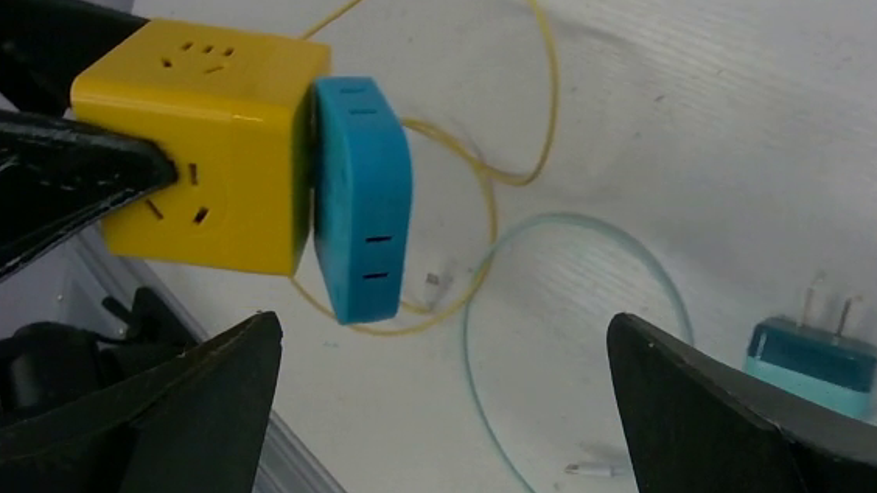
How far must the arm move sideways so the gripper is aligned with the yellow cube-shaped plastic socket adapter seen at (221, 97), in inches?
Left by 2.3 in

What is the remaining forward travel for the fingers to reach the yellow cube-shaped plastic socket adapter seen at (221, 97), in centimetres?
5.2 cm

